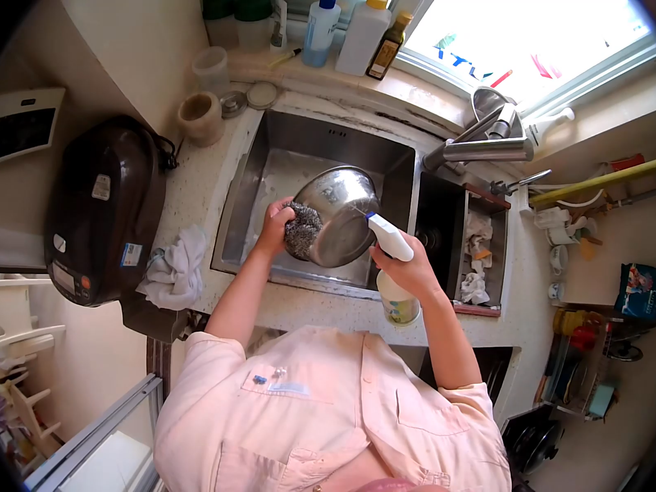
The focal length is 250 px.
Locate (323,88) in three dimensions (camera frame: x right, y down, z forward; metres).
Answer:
(-0.013, -0.411, 0.565)

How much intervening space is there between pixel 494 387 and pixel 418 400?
79.4 cm

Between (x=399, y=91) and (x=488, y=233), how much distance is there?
500mm

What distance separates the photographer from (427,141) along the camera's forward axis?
0.63 meters

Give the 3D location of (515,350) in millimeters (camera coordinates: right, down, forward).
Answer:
(705, 390, 689)

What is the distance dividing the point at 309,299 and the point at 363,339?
0.17 meters

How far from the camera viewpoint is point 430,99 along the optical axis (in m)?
0.57

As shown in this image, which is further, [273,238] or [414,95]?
[414,95]

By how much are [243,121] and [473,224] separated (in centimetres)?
69.3

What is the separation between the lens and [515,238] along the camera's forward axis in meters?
0.66

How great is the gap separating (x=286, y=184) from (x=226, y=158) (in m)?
0.27

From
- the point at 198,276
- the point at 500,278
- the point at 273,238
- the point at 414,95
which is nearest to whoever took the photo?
the point at 273,238

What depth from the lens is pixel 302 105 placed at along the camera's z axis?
571 millimetres

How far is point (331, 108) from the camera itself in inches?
23.01

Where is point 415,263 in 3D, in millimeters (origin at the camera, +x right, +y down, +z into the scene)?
(121, 24, 334)

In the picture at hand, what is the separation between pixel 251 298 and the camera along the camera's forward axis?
1.358 ft

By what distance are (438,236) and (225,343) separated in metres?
0.76

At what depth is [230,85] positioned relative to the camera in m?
0.54

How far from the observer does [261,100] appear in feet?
1.72

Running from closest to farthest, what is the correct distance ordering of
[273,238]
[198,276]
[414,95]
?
[273,238] < [198,276] < [414,95]

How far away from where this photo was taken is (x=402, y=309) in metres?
0.41

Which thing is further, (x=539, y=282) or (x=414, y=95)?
(x=539, y=282)

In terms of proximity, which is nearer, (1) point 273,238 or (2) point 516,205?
(1) point 273,238
